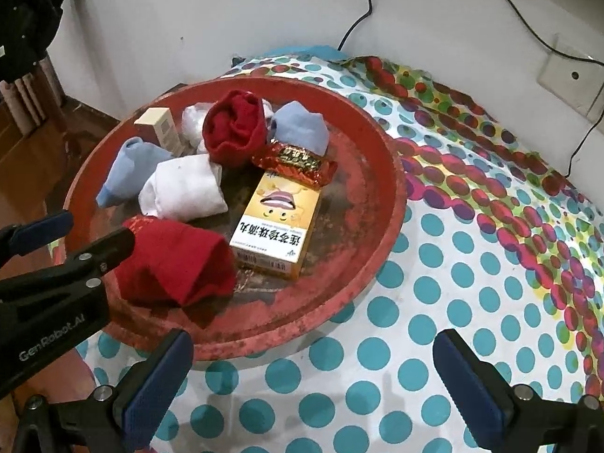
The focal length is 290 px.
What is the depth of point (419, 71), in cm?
34.3
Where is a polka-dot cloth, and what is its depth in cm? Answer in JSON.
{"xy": [338, 431], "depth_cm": 16.3}
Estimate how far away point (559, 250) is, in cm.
24.7
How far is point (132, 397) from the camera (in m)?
0.06
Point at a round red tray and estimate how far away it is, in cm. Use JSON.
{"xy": [361, 208], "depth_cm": 25.5}
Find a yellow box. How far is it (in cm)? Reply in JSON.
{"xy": [271, 236], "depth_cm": 20.0}
